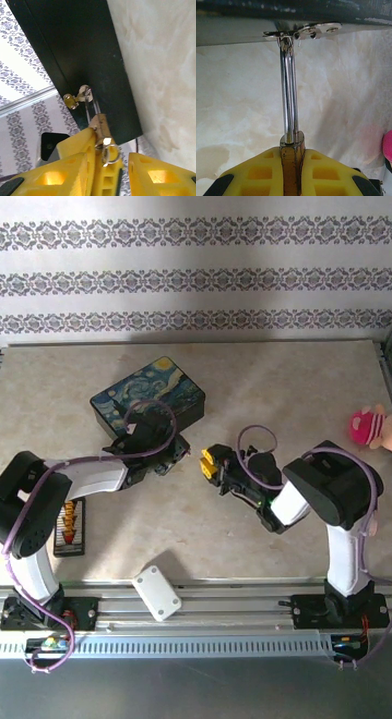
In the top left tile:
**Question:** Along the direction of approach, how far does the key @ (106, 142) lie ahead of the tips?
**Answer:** 1.4 inches

